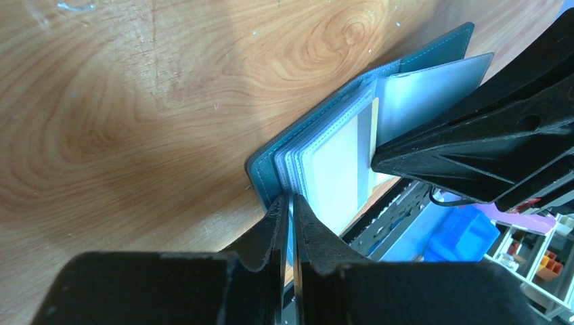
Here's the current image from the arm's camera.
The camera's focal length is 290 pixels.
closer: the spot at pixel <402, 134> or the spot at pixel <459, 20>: The spot at pixel <402, 134>.
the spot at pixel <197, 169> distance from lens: 106 mm.
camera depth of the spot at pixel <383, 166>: 180 mm.
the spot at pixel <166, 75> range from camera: 82 mm.
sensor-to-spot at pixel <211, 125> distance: 101 mm.
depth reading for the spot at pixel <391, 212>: 332 mm.
